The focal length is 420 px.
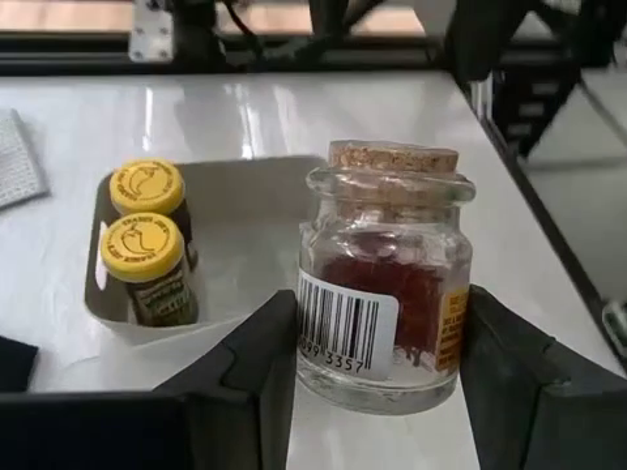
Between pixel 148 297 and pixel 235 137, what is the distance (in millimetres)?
273

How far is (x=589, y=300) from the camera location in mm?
407

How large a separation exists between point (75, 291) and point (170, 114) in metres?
0.25

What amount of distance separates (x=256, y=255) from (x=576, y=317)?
0.32 meters

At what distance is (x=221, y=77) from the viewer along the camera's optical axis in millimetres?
569

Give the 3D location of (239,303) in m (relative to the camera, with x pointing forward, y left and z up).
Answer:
(0.374, 0.064, -0.060)

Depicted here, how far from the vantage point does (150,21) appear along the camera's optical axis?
0.60m

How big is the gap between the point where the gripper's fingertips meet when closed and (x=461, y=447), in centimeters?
27.8

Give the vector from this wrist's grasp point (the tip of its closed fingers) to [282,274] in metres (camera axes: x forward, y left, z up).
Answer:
(0.286, 0.043, -0.017)

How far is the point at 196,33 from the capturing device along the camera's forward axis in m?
0.53

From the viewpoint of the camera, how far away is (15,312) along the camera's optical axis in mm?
356

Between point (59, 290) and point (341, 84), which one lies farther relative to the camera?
point (341, 84)

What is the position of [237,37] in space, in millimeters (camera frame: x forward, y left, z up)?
(598, 107, 277)

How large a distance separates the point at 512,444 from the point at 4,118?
56.8cm

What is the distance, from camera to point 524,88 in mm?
696

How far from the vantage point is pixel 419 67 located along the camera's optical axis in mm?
634

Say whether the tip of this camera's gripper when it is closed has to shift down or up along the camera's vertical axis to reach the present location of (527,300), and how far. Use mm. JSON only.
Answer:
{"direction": "down", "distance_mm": 45}

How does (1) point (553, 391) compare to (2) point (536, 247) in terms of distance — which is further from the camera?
(2) point (536, 247)

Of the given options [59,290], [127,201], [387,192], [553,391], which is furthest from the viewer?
[59,290]

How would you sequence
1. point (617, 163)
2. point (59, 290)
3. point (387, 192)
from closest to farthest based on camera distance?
point (387, 192)
point (59, 290)
point (617, 163)

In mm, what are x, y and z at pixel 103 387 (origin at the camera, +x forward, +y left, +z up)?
(328, 160, -116)

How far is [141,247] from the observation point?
0.885 feet

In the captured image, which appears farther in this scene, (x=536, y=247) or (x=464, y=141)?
(x=464, y=141)

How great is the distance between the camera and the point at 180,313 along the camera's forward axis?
324mm

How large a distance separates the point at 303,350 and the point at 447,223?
0.04 m

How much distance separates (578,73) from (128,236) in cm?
75.8

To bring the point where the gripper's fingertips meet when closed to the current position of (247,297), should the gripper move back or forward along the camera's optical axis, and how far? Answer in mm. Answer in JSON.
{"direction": "forward", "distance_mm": 269}
